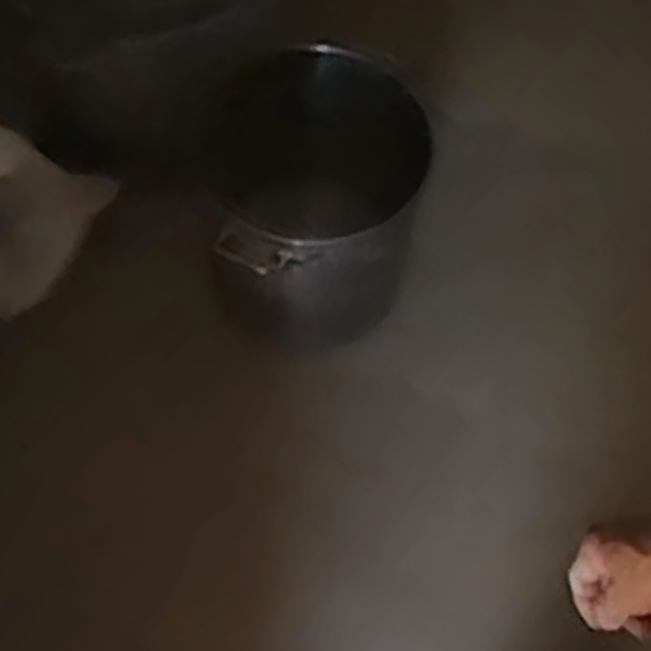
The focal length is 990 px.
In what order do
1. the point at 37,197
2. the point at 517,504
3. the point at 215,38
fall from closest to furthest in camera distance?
the point at 37,197 → the point at 215,38 → the point at 517,504

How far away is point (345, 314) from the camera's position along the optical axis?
1604 millimetres

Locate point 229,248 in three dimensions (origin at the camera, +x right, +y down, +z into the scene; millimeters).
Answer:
(-130, -104, 1332)

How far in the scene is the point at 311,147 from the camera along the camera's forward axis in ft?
5.209

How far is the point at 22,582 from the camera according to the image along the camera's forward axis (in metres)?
1.429

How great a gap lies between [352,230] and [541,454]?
0.512 m

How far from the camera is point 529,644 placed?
1571 millimetres

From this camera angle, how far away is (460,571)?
1.591 meters

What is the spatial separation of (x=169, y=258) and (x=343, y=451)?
41.7 centimetres

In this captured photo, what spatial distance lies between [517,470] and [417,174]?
0.534 m

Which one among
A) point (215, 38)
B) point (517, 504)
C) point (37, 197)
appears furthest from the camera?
point (517, 504)

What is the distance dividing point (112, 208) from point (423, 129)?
1.648 feet

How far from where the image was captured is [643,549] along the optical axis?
0.677m

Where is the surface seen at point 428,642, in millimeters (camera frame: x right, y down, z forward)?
(159, 489, 1520)

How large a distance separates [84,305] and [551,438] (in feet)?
2.749

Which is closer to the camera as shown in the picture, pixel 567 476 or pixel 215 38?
pixel 215 38

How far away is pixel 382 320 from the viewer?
5.358ft

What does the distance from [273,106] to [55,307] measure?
0.464 metres

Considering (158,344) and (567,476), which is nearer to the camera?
(158,344)

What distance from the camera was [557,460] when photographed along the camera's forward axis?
1.745 meters

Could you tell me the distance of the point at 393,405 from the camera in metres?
1.638

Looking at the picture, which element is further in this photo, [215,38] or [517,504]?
[517,504]

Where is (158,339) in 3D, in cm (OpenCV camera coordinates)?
(-26.6, 2.2, 156.3)
